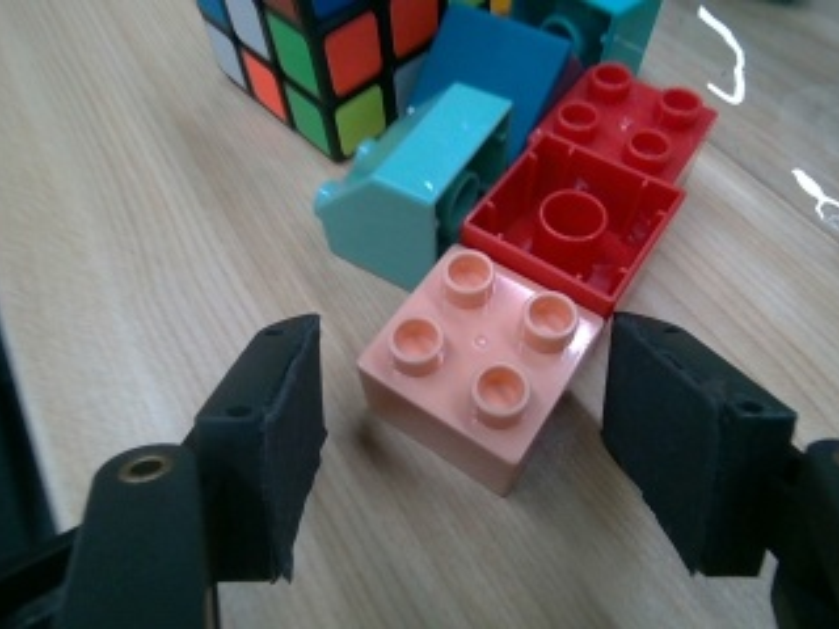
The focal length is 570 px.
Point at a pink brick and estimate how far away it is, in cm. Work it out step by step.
Pixel: (478, 365)
Edges: (422, 443), (521, 276)
Span in pixels = √((521 − 422)² + (443 − 276)²) = 194 px
True span ≈ 3.5 cm
Distance from the camera = focal length × true span ÷ span in pixels = 570 × 3.5 ÷ 194 = 10.3 cm
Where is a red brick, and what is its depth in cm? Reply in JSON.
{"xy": [570, 229], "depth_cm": 11.6}
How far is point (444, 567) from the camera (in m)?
0.10
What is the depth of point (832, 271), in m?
0.13
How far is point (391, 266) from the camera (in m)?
0.12
